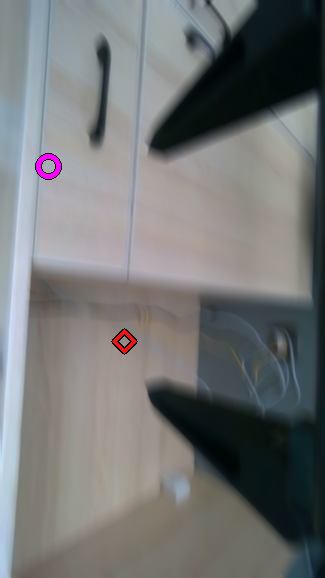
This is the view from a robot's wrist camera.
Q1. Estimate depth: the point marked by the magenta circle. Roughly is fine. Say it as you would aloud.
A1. Twenty-nine centimetres.

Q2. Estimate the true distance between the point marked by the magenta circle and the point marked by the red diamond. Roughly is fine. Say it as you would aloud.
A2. Seventy-seven centimetres.

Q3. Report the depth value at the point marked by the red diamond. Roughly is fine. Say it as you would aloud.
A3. One hundred centimetres.

